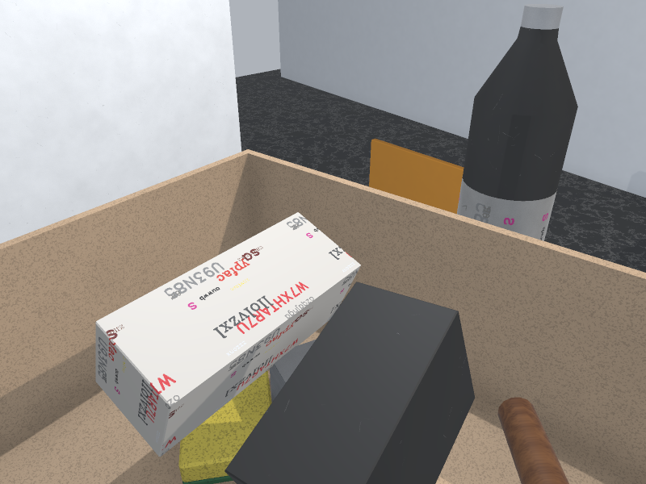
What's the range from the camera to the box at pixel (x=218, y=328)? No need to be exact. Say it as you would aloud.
three hundred thirty-seven millimetres
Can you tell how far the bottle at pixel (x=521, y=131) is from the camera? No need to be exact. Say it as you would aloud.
four hundred thirty-two millimetres
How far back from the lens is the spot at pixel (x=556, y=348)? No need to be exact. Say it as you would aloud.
three hundred ninety millimetres
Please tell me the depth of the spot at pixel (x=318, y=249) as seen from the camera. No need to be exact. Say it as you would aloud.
four hundred seventeen millimetres
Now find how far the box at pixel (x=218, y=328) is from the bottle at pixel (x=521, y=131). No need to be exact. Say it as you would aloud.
two hundred ninety-five millimetres
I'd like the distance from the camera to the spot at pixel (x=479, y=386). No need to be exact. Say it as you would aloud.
four hundred fifty-five millimetres
